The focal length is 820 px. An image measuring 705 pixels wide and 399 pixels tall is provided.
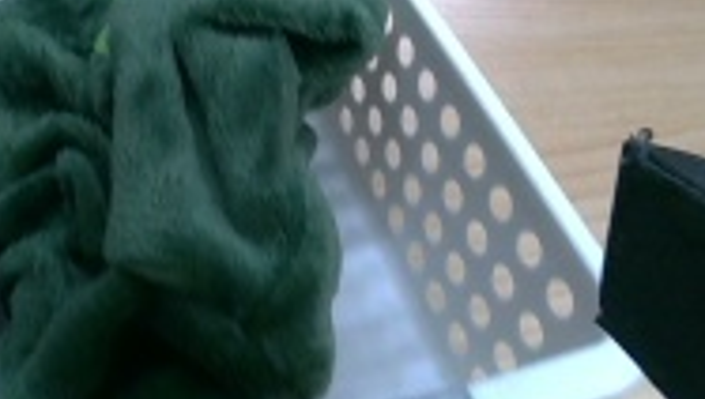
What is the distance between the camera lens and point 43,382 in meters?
0.177

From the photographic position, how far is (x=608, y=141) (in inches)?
13.10

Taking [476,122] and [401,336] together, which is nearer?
[476,122]

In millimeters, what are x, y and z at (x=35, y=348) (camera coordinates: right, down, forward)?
(-72, 34, 179)

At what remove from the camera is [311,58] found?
0.684ft

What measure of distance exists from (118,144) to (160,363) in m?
0.049

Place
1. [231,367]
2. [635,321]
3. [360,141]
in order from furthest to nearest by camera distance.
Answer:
[360,141] > [231,367] > [635,321]

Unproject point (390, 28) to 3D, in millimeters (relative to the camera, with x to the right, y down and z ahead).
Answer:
(11, -51, 247)

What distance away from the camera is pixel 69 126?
21.1 centimetres

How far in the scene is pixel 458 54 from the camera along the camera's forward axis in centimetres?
22.7

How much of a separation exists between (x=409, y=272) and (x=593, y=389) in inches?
3.67

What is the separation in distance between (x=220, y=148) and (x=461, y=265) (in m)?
0.085

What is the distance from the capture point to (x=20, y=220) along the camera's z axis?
210 mm

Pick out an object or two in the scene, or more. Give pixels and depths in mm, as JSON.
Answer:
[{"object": "white basket", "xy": [529, 239], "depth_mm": 211}, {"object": "crumpled green plush cloth", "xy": [171, 201], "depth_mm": 170}]

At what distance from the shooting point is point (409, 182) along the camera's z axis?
254 mm

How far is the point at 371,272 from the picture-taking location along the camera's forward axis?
0.264 m

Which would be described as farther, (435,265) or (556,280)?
(435,265)
